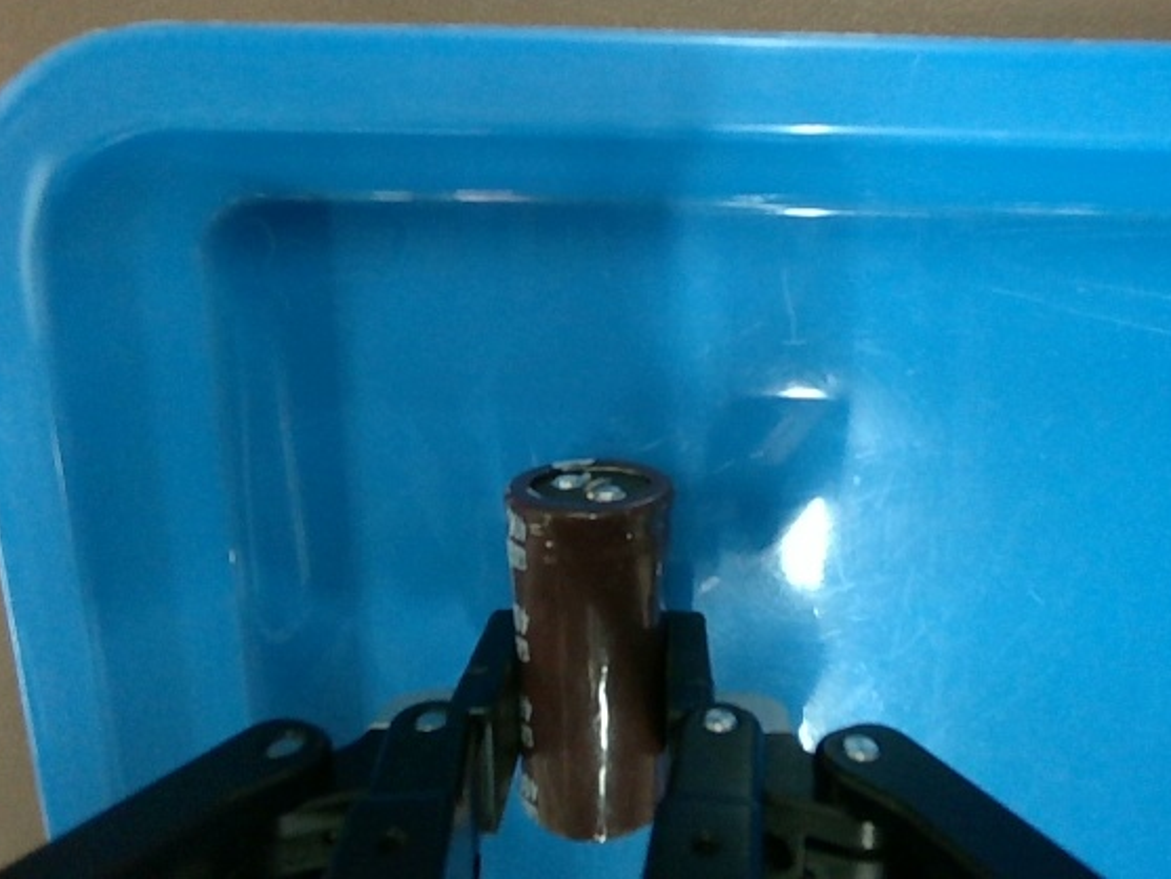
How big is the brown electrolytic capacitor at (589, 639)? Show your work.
Actual size ≈ 6.5 cm
Edge pixels: (589, 461), (589, 840)
Apparent size = 840 - 461 = 379 px
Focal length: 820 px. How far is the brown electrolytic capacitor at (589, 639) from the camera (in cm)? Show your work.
Distance from the camera = focal length · actual size / apparent size = 820 · 6.5 / 379 = 14.1 cm
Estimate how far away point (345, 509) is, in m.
0.16
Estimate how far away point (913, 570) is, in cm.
16.2
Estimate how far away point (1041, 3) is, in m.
0.14
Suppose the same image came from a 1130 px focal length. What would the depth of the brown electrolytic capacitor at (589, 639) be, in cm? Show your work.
Distance from the camera = focal length · actual size / apparent size = 1130 · 6.5 / 379 = 19.4 cm
